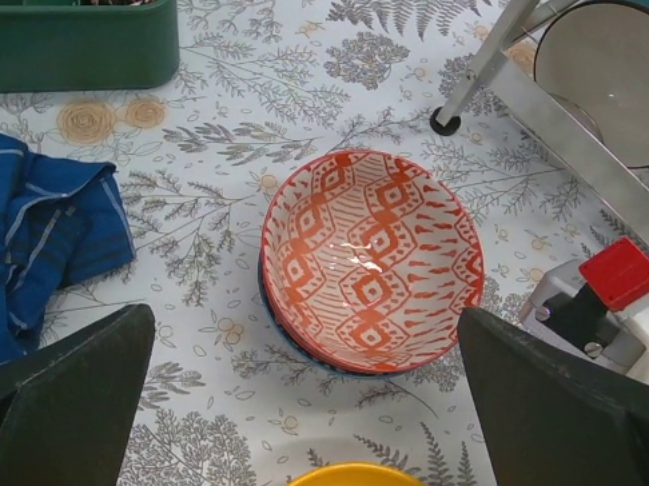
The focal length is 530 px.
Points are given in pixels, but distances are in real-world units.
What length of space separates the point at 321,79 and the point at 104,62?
0.159 meters

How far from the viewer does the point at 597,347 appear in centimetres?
17.9

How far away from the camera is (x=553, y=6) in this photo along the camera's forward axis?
1.203 feet

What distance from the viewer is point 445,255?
0.974ft

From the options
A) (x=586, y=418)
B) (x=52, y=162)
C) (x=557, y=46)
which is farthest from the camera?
(x=557, y=46)

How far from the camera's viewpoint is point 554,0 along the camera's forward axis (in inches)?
14.54

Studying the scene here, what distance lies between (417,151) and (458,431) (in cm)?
20.3

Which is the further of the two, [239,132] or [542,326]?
[239,132]

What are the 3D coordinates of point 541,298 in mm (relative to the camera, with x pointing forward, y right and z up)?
(190, 78, -20)

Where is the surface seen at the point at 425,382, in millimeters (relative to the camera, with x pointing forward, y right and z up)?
(333, 64, -89)

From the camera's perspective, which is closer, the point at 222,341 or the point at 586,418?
the point at 586,418

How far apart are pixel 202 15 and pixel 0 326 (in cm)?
28.8

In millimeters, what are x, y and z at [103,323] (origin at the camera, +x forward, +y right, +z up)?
(122, -52, -19)

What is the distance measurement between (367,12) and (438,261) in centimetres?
25.6

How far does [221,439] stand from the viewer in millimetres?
300

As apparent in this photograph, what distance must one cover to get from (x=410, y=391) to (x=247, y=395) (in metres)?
0.102

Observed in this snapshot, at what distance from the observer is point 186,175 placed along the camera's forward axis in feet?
1.190

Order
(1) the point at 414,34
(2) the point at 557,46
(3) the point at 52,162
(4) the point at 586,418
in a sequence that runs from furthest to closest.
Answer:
(1) the point at 414,34 > (2) the point at 557,46 > (3) the point at 52,162 > (4) the point at 586,418

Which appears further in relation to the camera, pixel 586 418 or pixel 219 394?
pixel 219 394

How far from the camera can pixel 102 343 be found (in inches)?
4.47

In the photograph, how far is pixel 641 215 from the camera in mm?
338

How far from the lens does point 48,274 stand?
285 millimetres

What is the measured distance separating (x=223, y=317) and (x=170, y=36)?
0.189m
